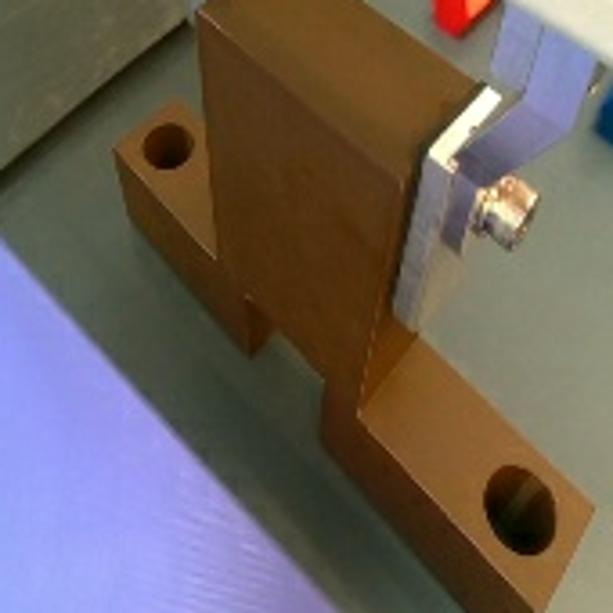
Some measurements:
Query: For this image, determine the depth of pixel (387,95). Answer in cm. No need to be exact.
Result: 13 cm
Query: What's the depth of pixel (380,315) in this frame? Answer in cm. No need to be exact.
Result: 14 cm
Query: what depth is pixel (567,535) at
Answer in cm. No need to be exact.
Result: 16 cm
Query: Find the depth of pixel (531,607). Answer in cm. No need to be exact.
Result: 15 cm
Query: how far pixel (27,185) from pixel (567,535)
Answer in cm. No need to be exact.
Result: 23 cm
Query: Determine whether pixel (207,135) or pixel (499,250) is closer to the camera.
Result: pixel (207,135)
Query: I'd like to know the distance between pixel (499,250) and pixel (207,135). Answer in cm. No need to be exact.
Result: 13 cm
Query: Please tell me the depth of pixel (27,185) as seen from the camera. Answer in cm. No need to be exact.
Result: 24 cm
